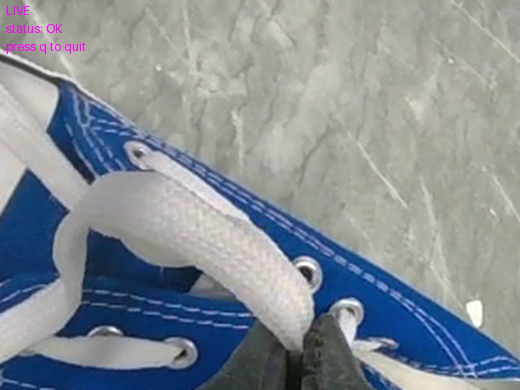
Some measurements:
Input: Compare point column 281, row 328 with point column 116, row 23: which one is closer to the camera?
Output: point column 281, row 328
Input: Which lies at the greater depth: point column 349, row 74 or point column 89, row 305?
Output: point column 349, row 74
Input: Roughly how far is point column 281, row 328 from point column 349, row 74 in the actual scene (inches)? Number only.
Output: 7.2
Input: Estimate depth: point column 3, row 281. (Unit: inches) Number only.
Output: 7.0
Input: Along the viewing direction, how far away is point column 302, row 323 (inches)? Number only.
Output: 5.2
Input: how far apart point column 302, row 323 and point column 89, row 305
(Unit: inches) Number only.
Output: 2.7
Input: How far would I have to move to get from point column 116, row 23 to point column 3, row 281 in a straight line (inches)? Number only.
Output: 4.1
